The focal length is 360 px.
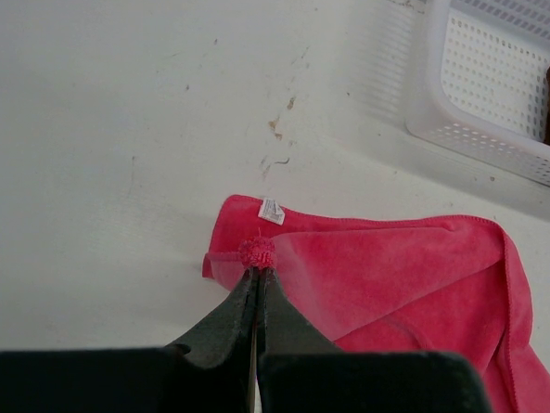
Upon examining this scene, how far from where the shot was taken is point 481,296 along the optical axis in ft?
1.21

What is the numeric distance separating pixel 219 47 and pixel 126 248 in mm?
225

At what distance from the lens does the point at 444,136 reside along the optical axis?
374mm

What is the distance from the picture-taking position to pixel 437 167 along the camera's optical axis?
1.339 feet

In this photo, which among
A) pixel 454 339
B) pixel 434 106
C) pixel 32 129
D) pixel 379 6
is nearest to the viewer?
pixel 434 106

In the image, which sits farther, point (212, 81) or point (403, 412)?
point (212, 81)

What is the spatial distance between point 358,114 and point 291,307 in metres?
0.34

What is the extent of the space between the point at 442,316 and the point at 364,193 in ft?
0.49

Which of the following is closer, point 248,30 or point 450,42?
point 248,30

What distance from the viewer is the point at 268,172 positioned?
364 mm

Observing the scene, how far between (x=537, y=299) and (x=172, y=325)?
397 mm

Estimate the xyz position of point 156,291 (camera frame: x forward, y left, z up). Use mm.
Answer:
(319, 105, -75)

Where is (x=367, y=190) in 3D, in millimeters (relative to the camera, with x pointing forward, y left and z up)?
(383, -99, 17)

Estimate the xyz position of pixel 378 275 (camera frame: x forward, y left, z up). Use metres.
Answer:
(0.346, -0.100, -0.066)

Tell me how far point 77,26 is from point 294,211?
27.8 cm

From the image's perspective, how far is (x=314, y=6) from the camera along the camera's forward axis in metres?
0.42

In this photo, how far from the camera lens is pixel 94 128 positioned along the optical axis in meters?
0.34

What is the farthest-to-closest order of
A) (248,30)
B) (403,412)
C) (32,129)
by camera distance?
(248,30)
(32,129)
(403,412)

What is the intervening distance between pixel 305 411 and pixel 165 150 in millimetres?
342

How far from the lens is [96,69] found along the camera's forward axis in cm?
35.1

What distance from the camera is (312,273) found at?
33.5cm

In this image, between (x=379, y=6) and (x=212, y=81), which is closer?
(x=212, y=81)

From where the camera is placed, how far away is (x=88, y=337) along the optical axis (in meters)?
0.30
